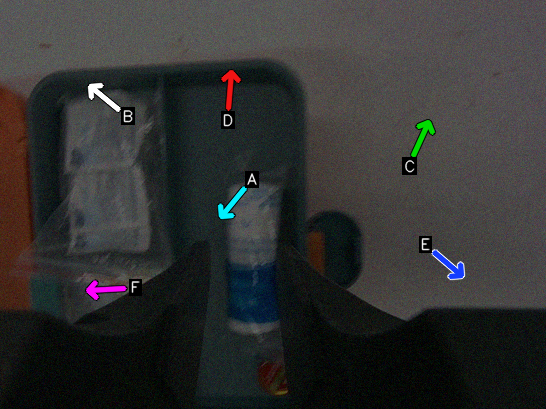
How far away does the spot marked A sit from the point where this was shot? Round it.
Around 22 cm.

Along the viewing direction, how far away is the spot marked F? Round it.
Somewhere near 20 cm.

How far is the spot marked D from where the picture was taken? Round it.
Roughly 20 cm from the viewpoint.

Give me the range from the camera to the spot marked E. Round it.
33 cm, roughly.

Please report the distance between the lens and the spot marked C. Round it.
I'd estimate 32 cm.

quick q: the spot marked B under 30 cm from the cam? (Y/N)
Y

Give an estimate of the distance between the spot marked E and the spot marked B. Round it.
Roughly 32 cm in a straight line.

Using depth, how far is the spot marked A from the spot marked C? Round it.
21 cm

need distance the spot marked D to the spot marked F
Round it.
Looks like 15 cm.

